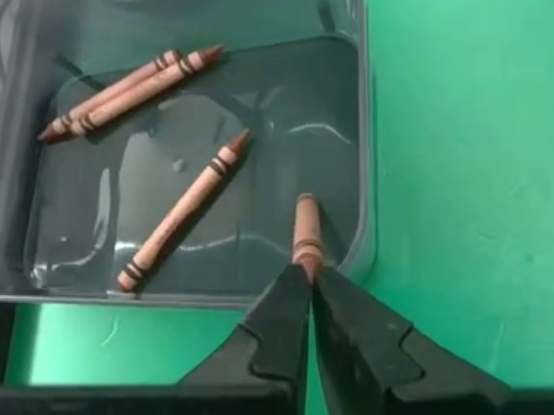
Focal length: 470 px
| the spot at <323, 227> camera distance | 197 millimeters |
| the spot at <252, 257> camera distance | 203 millimeters |
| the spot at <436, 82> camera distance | 200 millimeters |
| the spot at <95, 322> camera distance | 223 millimeters |
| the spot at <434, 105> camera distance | 197 millimeters |
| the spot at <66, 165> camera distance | 249 millimeters |
